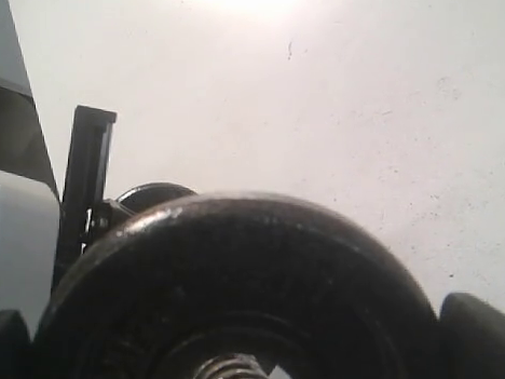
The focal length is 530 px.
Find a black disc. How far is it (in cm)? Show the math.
Position in the image: (272, 281)
Opposite edges: (37, 353), (441, 353)
Size in pixels = 441 − 37 = 404 px
True size ≈ 7.7 cm
Distance = focal length × true size ÷ size in pixels = 530 × 7.7 ÷ 404 = 10.1 cm
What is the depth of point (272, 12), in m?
0.459
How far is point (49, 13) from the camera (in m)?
0.791
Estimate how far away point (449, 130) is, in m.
0.321
